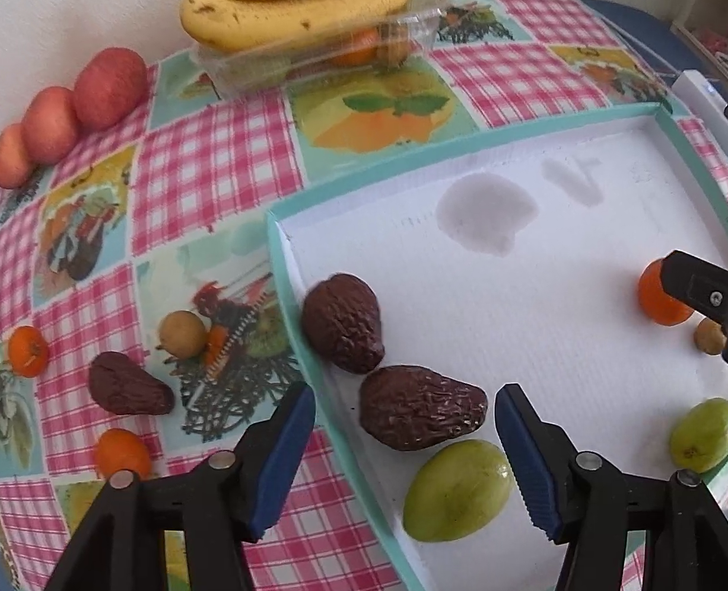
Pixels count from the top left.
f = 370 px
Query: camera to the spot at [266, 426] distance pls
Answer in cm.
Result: 9.2 centimetres
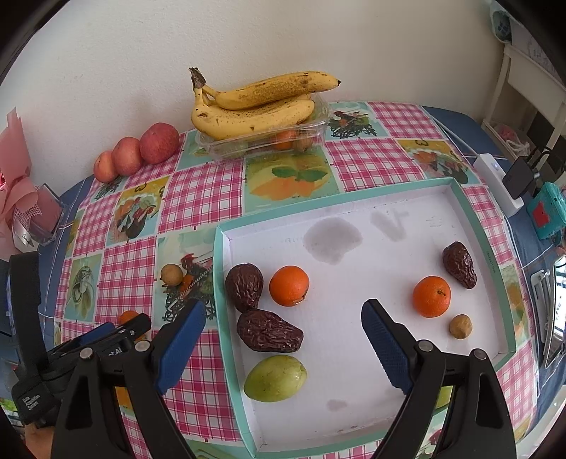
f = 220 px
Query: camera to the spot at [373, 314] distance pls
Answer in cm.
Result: 8.9 centimetres
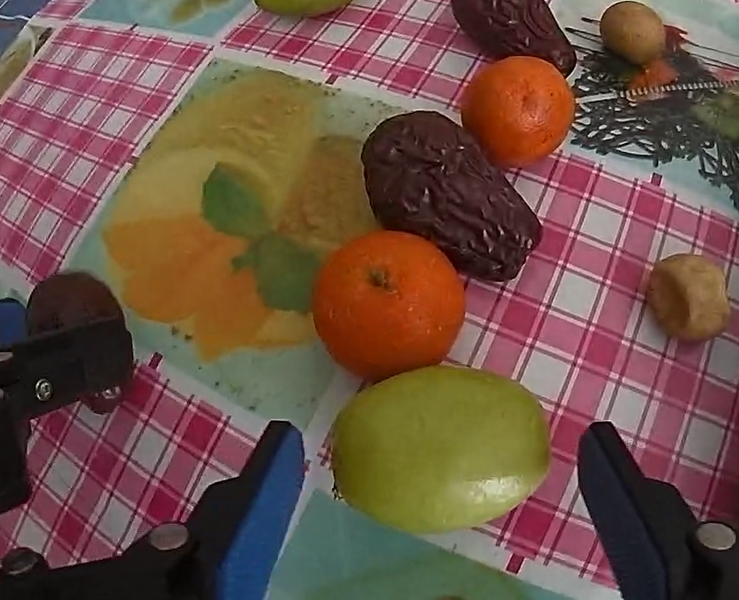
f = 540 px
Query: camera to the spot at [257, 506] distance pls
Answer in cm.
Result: 8.6 centimetres
